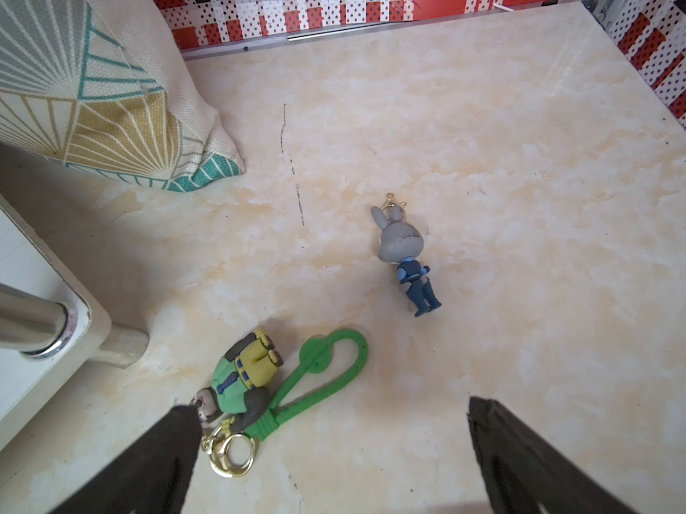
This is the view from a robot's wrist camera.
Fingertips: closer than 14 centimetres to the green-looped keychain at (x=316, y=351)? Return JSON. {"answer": true}
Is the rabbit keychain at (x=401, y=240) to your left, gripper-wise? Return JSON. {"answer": false}
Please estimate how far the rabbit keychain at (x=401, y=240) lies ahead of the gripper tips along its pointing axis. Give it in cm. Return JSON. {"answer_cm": 13.2}
